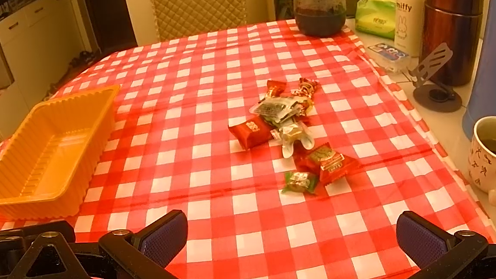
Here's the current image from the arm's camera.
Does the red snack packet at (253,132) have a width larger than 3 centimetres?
yes

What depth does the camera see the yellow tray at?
around 42.3 centimetres

